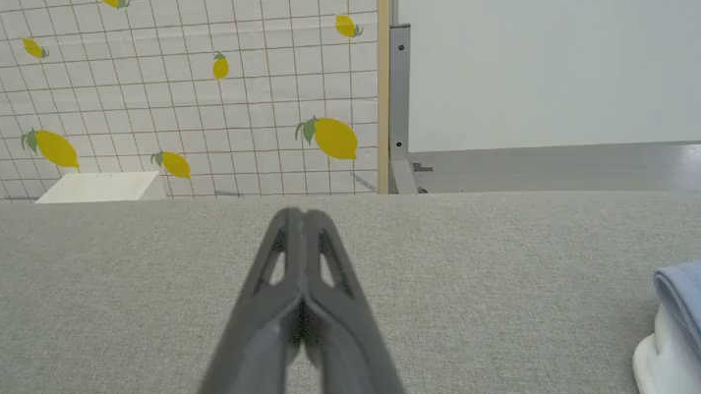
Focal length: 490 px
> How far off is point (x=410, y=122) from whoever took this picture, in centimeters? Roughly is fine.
Somewhere near 109 cm.
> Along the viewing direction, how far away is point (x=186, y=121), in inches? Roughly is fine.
Its depth is about 36 in.
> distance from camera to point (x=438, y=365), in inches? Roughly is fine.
Depth: 11 in.
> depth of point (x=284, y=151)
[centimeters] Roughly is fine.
95 cm, roughly.
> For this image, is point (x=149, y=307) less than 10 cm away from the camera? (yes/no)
No.
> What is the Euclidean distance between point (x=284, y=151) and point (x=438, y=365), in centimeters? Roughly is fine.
Roughly 72 cm in a straight line.
